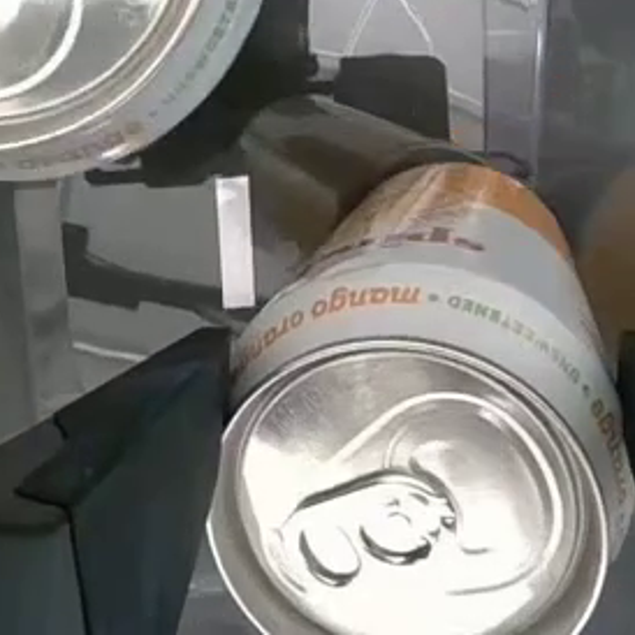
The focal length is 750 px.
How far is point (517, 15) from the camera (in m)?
0.215
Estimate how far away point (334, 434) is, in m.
0.094
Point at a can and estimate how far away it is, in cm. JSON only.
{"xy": [427, 494], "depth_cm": 9.4}
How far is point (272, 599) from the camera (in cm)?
10.3
